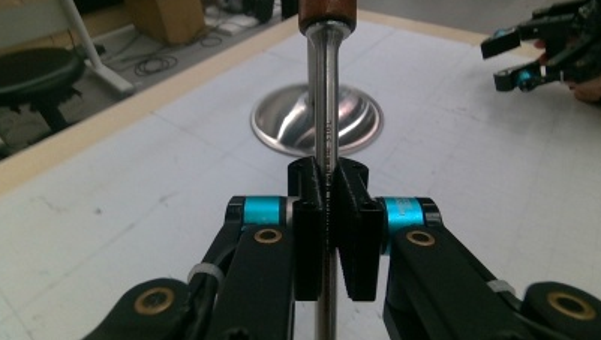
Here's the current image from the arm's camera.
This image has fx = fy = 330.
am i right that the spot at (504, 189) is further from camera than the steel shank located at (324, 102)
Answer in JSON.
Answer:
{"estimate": true}
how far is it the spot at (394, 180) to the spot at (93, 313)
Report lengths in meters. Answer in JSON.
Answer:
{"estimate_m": 0.254}
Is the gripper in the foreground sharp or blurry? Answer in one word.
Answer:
Sharp
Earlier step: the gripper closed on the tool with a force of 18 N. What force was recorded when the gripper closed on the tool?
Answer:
18 N
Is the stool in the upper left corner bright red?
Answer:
No, the stool in the upper left corner is black.
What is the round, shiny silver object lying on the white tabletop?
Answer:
It looks like a metal bowl or dish.
